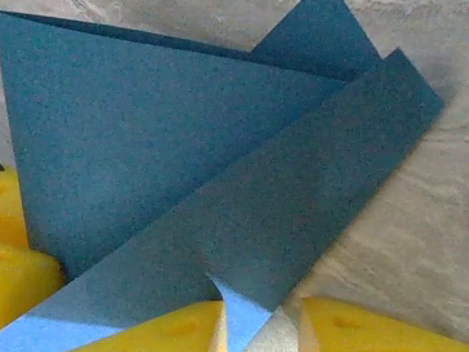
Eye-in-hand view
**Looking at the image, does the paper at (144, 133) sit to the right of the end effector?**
no

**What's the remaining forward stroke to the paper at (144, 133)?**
About 1.3 cm, forward only.

